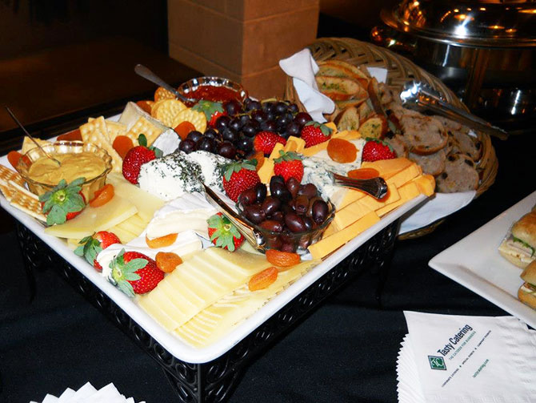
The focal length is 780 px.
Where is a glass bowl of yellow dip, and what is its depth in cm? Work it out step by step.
Pixel: (68, 167)
Opposite edges: (17, 168), (111, 164)
Span in the image = √((111 − 17)² + (168 − 164)²) = 94 px
Real span ≈ 11.0 cm
Depth = focal length × real span / span in the image = 780 × 11.0 / 94 = 91.3 cm
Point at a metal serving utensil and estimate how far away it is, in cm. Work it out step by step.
Pixel: (443, 108)
Opposite edges: (403, 89), (507, 137)
Span in the image = √((507 − 403)² + (137 − 89)²) = 115 px
Real span ≈ 16.0 cm
Depth = focal length × real span / span in the image = 780 × 16.0 / 115 = 108.5 cm
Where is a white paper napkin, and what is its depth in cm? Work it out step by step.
Pixel: (307, 84)
Opposite edges: (293, 54), (325, 121)
Span in the image = √((325 − 293)² + (121 − 54)²) = 74 px
Real span ≈ 10.6 cm
Depth = focal length × real span / span in the image = 780 × 10.6 / 74 = 111.7 cm
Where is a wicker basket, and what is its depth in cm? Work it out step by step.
Pixel: (397, 82)
Opposite edges: (322, 38), (494, 180)
Span in the image = √((494 − 322)² + (180 − 38)²) = 223 px
Real span ≈ 33.6 cm
Depth = focal length × real span / span in the image = 780 × 33.6 / 223 = 117.5 cm
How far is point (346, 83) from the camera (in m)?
1.157
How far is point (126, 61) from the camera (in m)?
1.578
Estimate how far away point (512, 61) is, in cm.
115.5
